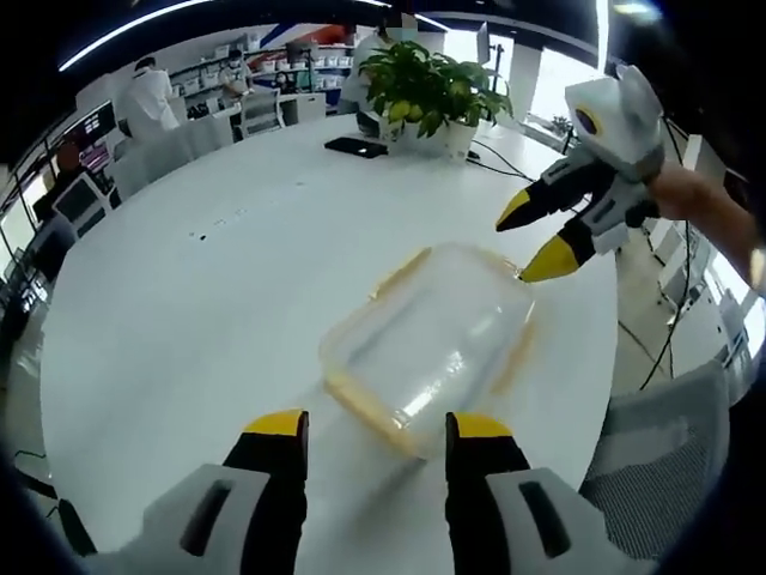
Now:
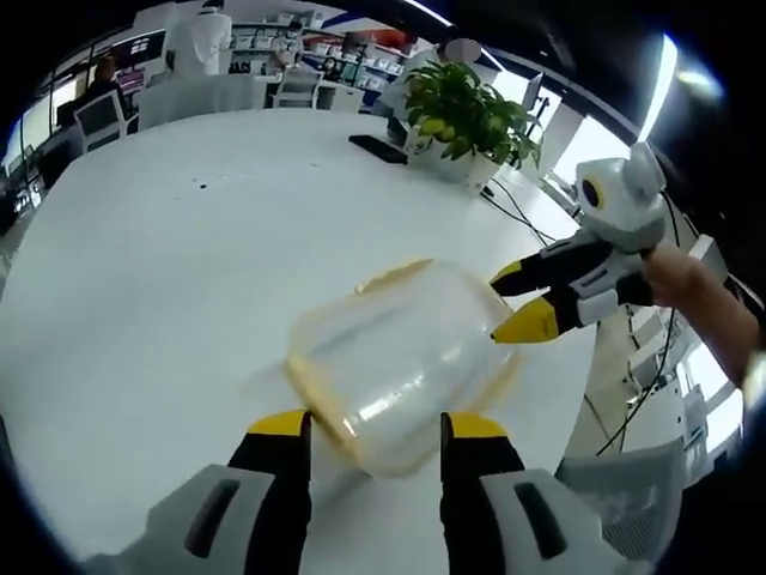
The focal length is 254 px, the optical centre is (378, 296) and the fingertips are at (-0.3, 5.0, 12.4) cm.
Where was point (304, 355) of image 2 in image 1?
[338, 370]
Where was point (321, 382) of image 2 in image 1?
[360, 390]
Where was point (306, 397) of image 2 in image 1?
[351, 407]
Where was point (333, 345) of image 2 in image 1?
[362, 353]
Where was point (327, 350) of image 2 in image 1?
[358, 359]
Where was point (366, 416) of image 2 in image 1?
[409, 407]
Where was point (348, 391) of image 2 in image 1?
[388, 390]
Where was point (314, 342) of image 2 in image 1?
[343, 355]
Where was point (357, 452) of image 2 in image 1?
[407, 442]
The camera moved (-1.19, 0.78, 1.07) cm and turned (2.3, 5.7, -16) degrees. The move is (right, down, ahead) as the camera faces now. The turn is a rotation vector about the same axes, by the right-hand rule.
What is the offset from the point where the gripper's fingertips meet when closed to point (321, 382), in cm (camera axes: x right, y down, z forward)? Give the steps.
In image 1: (360, 390)
Lens distortion: too large to triangulate
Depth ≈ 17.8 cm
Right of the camera ≈ -4.3 cm
Down from the camera ≈ 6.4 cm
Offset = (right, down, depth) - fingertips = (-4.3, 6.4, 17.8) - (-0.3, 5.0, 12.4) = (-4.0, 1.4, 5.4) cm
Would the fingertips close on that exact spot? no
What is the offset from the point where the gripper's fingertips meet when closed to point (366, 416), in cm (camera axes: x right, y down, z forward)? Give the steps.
In image 1: (409, 407)
Lens distortion: small
Without the rotation = (409, 407) rotated by (-2.3, -5.7, 16) degrees = (351, 420)
Shift in x = 351 - 366 = -15 px
Pixels from centre = 351 - 378 = -27 px
Depth = (focal length * move right - pixels from centre * move ahead) / shift = (254 * (-1.19) - (-27) * 1.07) / (-15) = (-302.26 - (-28.89)) / (-15) = -273.37 / (-15) = 18.2 cm
Right of the camera ≈ -0.9 cm
Down from the camera ≈ 9.3 cm
Offset = (right, down, depth) - fingertips = (-0.9, 9.3, 18.2) - (-0.3, 5.0, 12.4) = (-0.6, 4.3, 5.8) cm
Would the fingertips close on that exact spot? no
